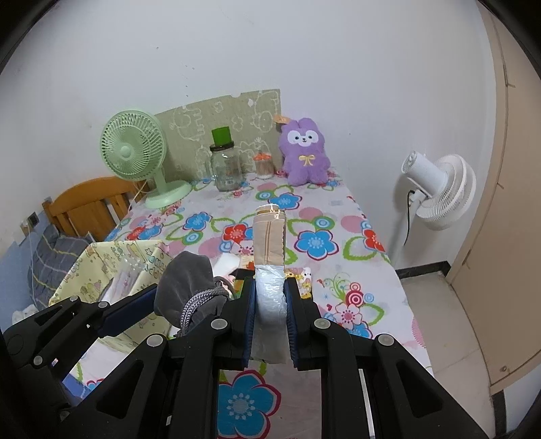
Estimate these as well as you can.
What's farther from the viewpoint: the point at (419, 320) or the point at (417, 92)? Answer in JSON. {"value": "point at (419, 320)"}
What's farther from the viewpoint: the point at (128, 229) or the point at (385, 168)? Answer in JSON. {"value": "point at (385, 168)"}
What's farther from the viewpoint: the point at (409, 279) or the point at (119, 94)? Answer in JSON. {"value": "point at (409, 279)"}
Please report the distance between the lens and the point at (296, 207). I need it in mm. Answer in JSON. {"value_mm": 482}
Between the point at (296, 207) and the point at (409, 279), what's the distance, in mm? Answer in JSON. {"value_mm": 1080}
